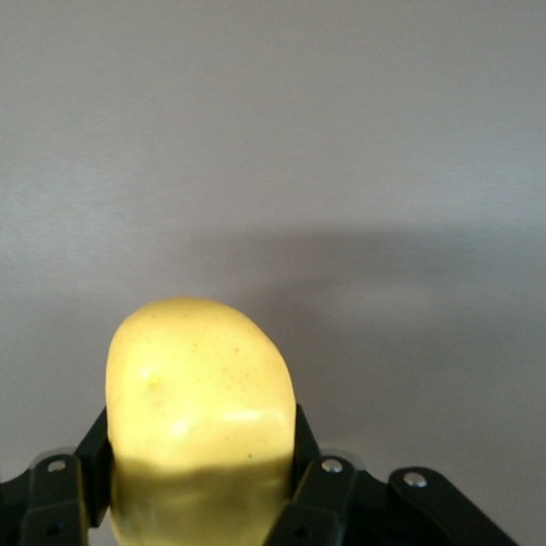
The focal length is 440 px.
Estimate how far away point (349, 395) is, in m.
0.256
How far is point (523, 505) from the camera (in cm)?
26.3
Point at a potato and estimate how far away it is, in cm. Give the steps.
Pixel: (199, 395)
Edge pixels: (108, 422), (294, 422)
Size in pixels = 294 − 108 = 186 px
True size ≈ 5.3 cm
Depth = focal length × true size ÷ size in pixels = 440 × 5.3 ÷ 186 = 12.5 cm
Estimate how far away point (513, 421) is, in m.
0.259
